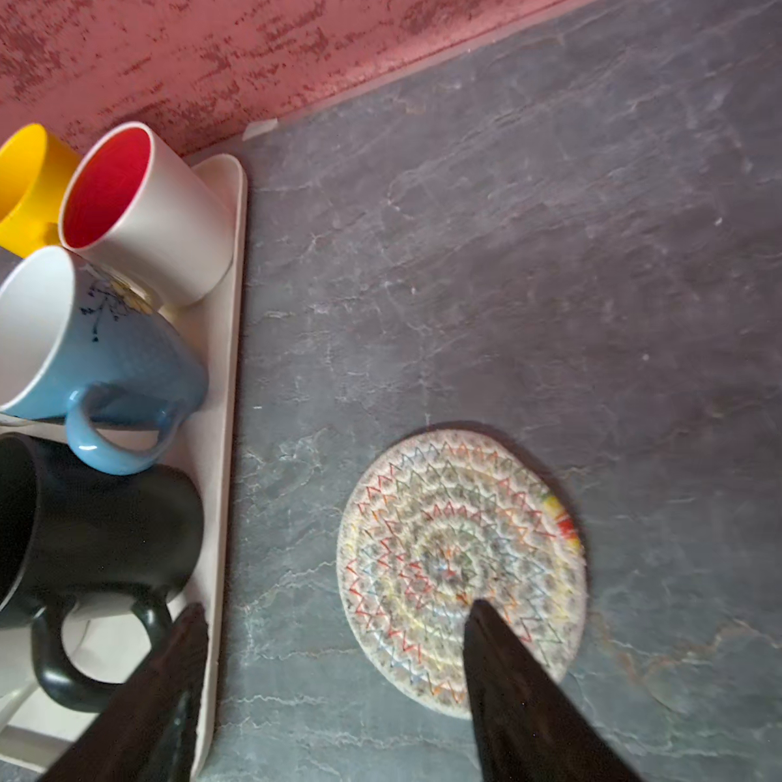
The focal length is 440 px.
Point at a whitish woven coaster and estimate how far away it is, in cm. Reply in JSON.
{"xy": [456, 528], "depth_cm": 19.4}
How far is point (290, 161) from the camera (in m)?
0.323
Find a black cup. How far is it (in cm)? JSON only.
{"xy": [60, 541], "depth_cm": 18.1}
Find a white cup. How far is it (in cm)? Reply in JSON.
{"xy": [143, 221], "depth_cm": 25.0}
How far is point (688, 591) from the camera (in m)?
0.155
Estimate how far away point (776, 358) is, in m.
0.163
